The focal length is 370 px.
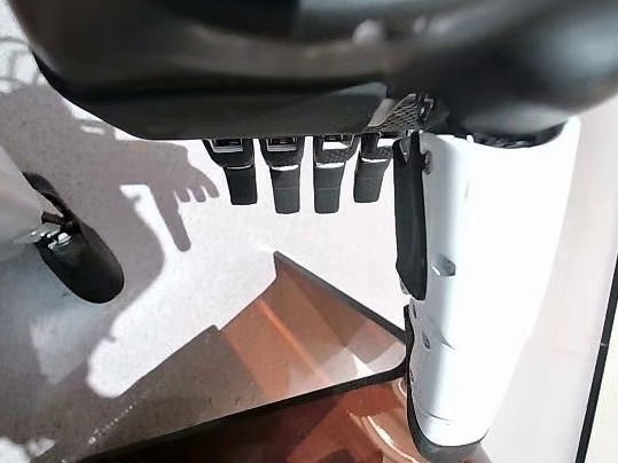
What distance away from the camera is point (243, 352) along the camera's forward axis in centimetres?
59.0

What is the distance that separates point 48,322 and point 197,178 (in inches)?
10.24

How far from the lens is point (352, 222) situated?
2.190 feet

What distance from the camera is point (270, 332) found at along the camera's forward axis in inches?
24.06

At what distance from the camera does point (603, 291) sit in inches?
48.99

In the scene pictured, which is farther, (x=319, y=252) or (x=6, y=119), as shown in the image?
(x=319, y=252)

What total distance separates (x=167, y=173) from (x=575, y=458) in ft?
5.122

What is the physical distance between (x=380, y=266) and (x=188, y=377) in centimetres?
38.4

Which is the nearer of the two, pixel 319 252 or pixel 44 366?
pixel 44 366

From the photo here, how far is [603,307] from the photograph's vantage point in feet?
4.133

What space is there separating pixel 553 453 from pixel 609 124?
40.62 inches

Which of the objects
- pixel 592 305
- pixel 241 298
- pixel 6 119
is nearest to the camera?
pixel 6 119

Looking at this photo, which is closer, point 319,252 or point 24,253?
point 24,253

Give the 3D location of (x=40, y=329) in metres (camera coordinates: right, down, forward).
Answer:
(-0.329, 0.121, 0.452)

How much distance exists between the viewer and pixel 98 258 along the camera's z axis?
439mm

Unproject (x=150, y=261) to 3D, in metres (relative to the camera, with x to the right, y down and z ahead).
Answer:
(-0.218, 0.042, 0.509)

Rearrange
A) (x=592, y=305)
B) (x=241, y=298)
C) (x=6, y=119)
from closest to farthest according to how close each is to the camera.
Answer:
(x=6, y=119)
(x=241, y=298)
(x=592, y=305)

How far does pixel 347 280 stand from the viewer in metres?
0.677

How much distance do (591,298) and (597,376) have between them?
11.09 inches

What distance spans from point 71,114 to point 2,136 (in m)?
0.076

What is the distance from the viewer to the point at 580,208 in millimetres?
1123

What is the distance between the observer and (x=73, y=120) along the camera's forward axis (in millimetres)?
451

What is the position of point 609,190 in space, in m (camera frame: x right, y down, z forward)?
(0.953, -0.129, 1.200)
